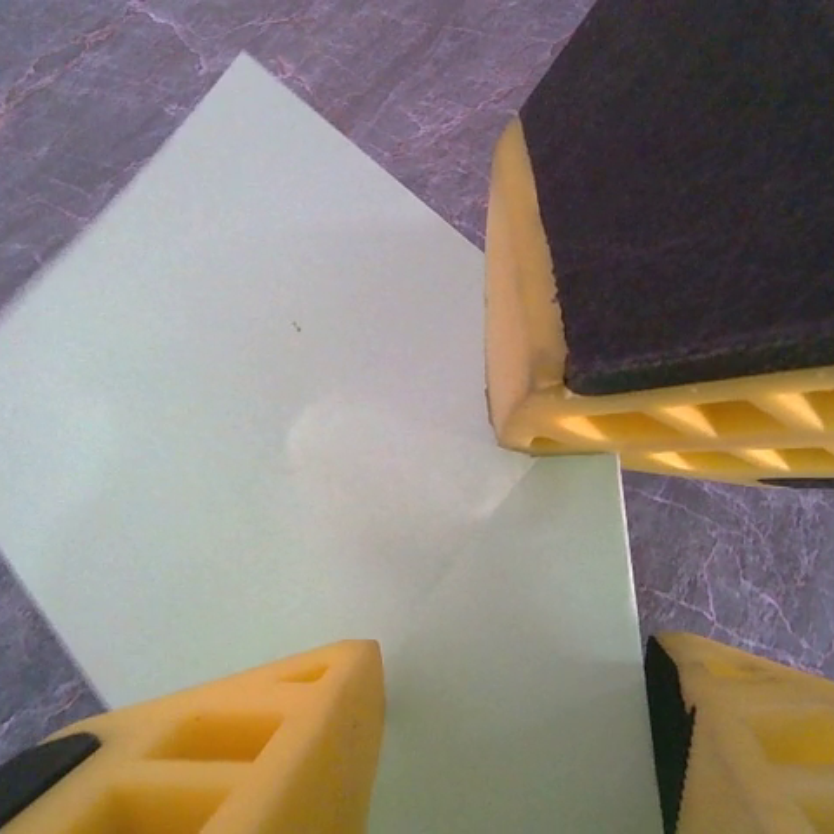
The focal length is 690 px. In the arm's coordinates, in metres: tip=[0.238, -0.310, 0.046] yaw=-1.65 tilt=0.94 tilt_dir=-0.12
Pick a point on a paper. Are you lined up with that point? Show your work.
Paper: at (228, 459)
Going straight down, the gripper lands at: (506, 686)
Error right in the picture ≈ -0.057 m
Error up in the picture ≈ 0.047 m
Picture right, in the arm's axes = (cos(yaw), sin(yaw)) = (cos(-1.65), sin(-1.65)) = (-0.079, -0.997)
Picture up, in the arm's axes = (-sin(yaw), cos(yaw)) = (0.997, -0.079)
Move = error right · picture right + error up · picture up = -0.057 · (-0.079, -0.997) + 0.047 · (0.997, -0.079) = (0.051, 0.053) m
New position = tip + move = (0.238, -0.310) + (0.051, 0.053) = (0.289, -0.257) m
Distance to move = √(0.051² + 0.053²) = 0.074 m
Lined up (within 0.02 m)? 0.074 ≥ 0.02, so no
